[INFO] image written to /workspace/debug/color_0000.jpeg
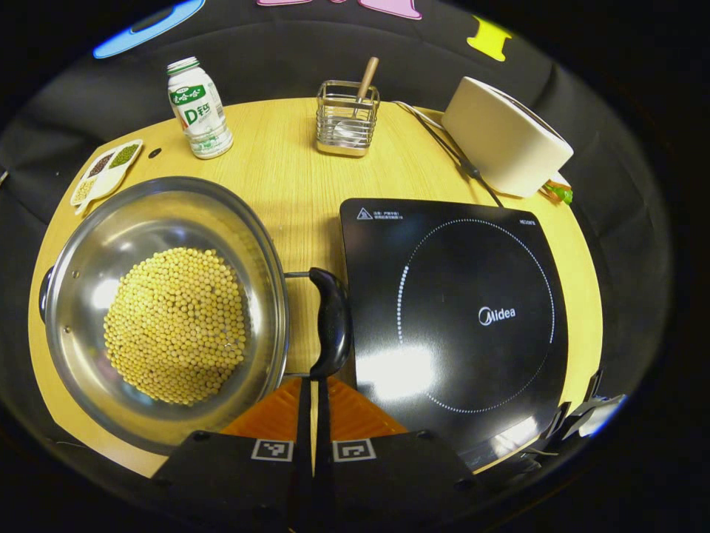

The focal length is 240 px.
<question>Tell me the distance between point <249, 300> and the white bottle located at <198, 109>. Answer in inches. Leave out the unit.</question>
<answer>10.5</answer>
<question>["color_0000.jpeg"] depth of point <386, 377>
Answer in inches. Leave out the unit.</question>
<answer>5.7</answer>
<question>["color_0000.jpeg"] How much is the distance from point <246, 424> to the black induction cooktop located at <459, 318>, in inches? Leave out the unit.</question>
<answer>6.4</answer>
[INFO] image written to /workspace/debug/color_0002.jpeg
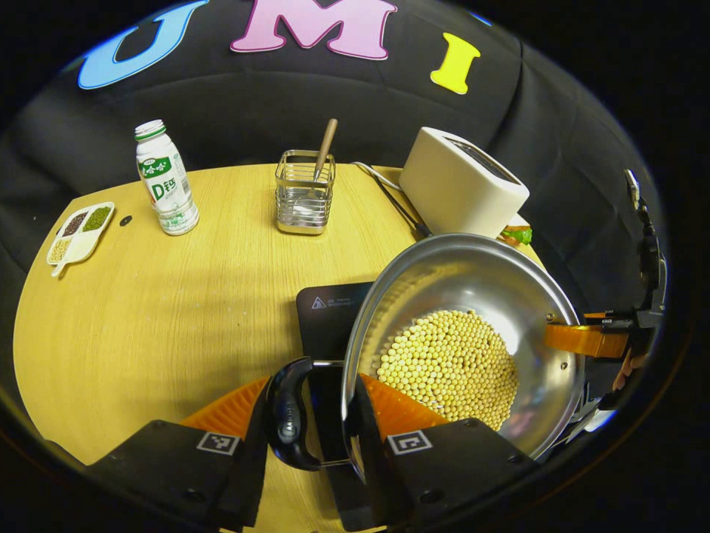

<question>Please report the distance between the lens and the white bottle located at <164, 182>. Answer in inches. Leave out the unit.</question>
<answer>7.9</answer>
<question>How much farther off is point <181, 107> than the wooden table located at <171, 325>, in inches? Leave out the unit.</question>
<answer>3.6</answer>
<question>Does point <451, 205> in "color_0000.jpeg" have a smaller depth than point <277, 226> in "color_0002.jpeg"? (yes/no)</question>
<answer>Yes</answer>
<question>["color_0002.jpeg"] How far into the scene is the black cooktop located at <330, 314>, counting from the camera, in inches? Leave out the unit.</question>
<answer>7.7</answer>
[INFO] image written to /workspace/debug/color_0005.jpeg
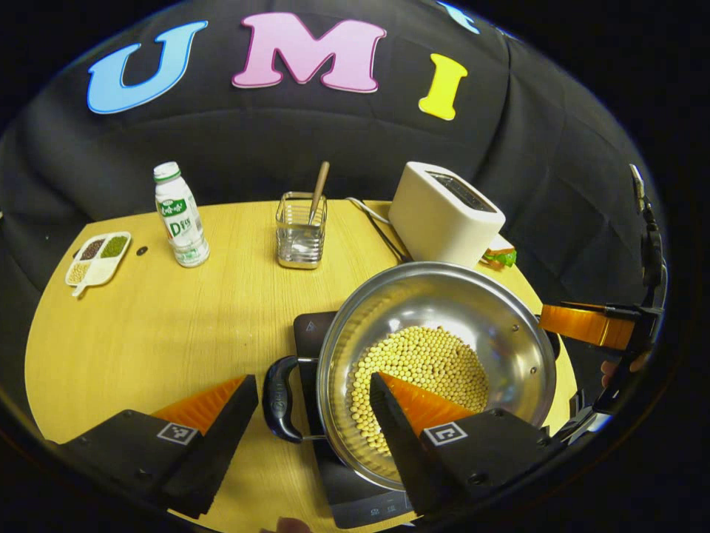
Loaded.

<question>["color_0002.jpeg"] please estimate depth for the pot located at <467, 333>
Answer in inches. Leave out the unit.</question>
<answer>8.7</answer>
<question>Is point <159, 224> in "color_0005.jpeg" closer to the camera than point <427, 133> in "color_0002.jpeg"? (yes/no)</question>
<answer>No</answer>
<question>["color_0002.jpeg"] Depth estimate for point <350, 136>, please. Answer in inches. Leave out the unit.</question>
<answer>20.5</answer>
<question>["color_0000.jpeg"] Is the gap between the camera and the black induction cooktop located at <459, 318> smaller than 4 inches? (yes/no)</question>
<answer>No</answer>
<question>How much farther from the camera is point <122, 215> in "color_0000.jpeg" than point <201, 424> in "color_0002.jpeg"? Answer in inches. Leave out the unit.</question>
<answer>3.4</answer>
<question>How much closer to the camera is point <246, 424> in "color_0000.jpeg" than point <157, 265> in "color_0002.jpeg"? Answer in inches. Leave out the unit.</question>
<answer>6.6</answer>
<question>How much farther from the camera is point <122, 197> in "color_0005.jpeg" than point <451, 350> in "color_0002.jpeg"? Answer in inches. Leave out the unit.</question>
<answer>6.3</answer>
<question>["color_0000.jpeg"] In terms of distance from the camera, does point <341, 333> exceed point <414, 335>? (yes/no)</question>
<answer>No</answer>
